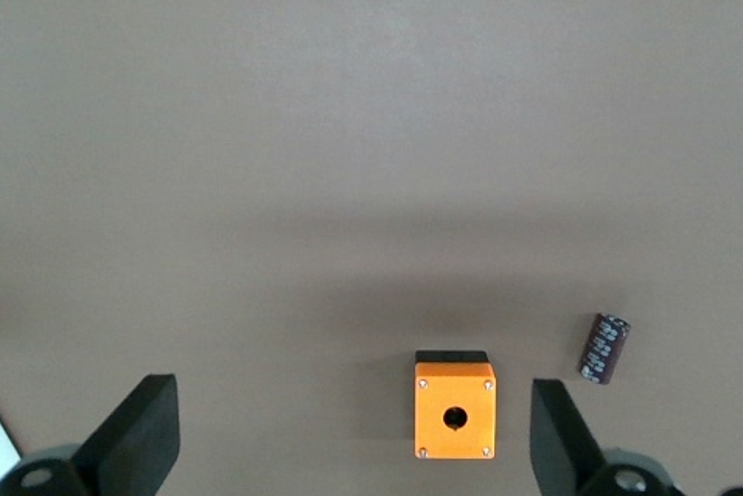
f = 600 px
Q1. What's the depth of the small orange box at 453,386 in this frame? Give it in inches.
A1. 21 in.

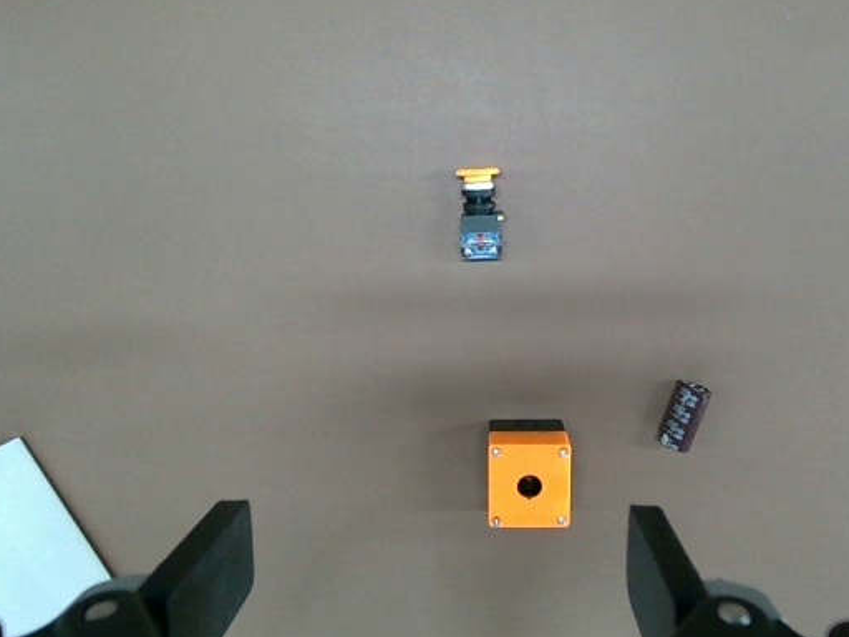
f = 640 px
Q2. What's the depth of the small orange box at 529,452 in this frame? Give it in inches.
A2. 22 in.

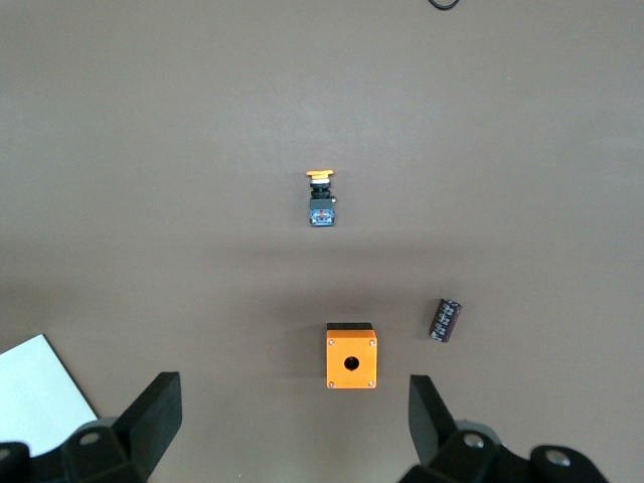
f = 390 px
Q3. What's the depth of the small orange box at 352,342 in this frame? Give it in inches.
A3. 22 in.

